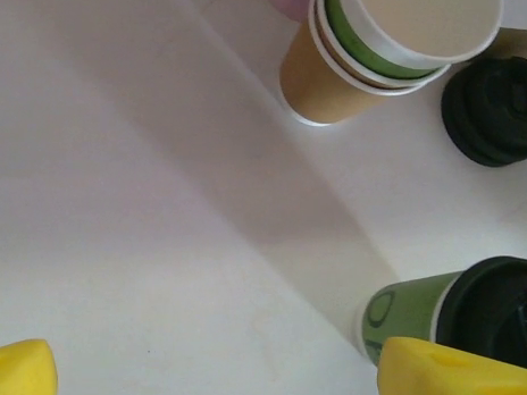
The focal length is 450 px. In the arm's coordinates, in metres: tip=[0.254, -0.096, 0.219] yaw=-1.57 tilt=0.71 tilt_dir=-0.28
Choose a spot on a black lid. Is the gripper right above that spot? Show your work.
Black lid: at (498, 104)
Going straight down, the gripper lands at: (143, 322)
Gap right in the picture ~ 0.266 m
Gap up in the picture ~ 0.156 m
Picture right, in the arm's axes = (cos(yaw), sin(yaw)) = (cos(-1.57), sin(-1.57)) = (0.001, -1.000)
Picture up, in the arm's axes = (-sin(yaw), cos(yaw)) = (1.000, 0.001)
Move = gap right * picture right + gap up * picture up = 0.266 * (0.001, -1.000) + 0.156 * (1.000, 0.001) = (0.156, -0.266) m
Goal = tip + move = (0.254, -0.096) + (0.156, -0.266) = (0.410, -0.362) m
Distance to move = sqrt(0.156**2 + (-0.266)**2) = 0.308 m
Lined up (within 0.02 m)? 0.308 >= 0.02, so no
